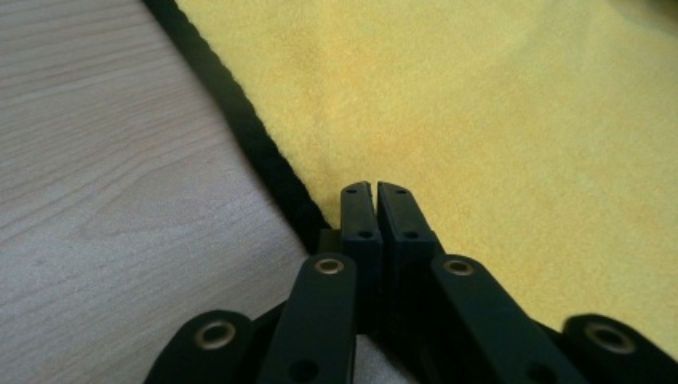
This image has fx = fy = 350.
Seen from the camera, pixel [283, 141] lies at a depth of 128 millimetres.
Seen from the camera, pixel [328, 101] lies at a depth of 140 millimetres.
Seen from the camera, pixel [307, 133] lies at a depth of 129 millimetres.
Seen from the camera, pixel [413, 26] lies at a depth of 180 millimetres.
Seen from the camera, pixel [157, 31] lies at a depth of 139 millimetres.
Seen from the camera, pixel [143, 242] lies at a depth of 99 millimetres.
